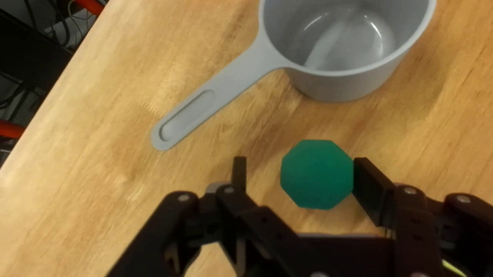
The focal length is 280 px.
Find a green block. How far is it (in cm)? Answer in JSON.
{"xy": [317, 164], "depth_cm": 14.3}
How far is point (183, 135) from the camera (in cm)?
15.7
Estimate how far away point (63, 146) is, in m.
0.253
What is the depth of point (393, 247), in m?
0.082
